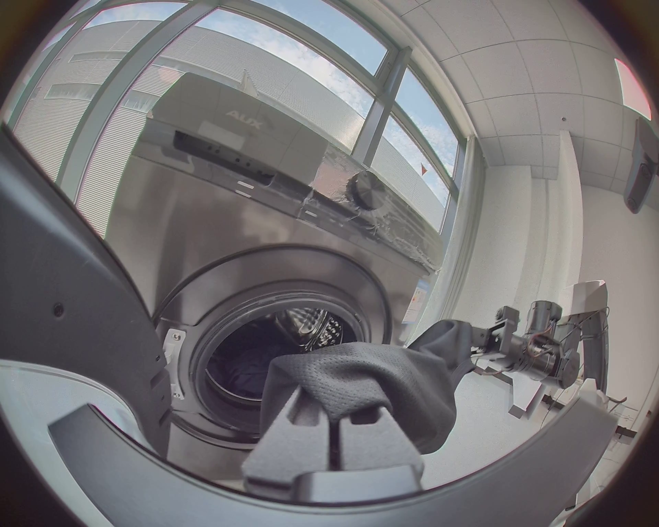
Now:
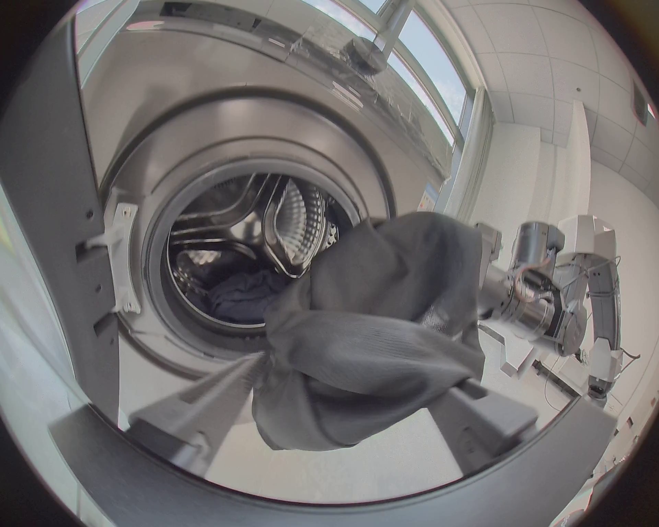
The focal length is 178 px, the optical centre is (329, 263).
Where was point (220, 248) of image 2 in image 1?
hidden
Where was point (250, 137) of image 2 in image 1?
[274, 282]
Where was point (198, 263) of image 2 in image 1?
hidden
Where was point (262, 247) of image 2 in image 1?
[273, 323]
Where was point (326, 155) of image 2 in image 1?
[333, 285]
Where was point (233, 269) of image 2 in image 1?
[247, 345]
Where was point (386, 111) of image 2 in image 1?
[383, 238]
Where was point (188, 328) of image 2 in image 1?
[219, 407]
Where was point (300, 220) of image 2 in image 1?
hidden
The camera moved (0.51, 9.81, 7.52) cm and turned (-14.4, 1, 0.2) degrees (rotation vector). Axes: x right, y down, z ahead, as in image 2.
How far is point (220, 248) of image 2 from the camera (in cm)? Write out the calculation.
Same point in image 1: hidden, so can't triangulate
Depth ≈ 43.3 cm
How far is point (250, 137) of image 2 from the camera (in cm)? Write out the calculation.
Same point in image 1: (274, 282)
Lens distortion: too large to triangulate
Depth ≈ 15.0 cm
